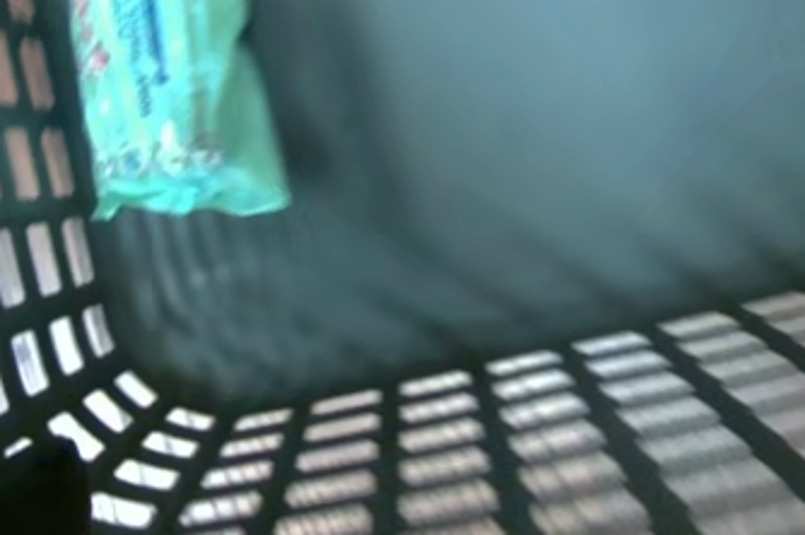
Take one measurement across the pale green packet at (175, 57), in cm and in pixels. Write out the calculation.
Physical size ≈ 6.2 cm
Endpoints: (80, 70), (245, 48)
Size in the image = √((245 − 80)² + (70 − 48)²) = 166 px
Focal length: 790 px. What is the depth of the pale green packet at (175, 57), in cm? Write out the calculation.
Depth = focal length × physical size / size in the image = 790 × 6.2 / 166 = 29.5 cm
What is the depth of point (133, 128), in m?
0.29
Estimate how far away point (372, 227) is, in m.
0.34
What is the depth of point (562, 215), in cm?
33.8
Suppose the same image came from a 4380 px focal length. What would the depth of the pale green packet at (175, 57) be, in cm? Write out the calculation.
Depth = focal length × physical size / size in the image = 4380 × 6.2 / 166 = 163.6 cm
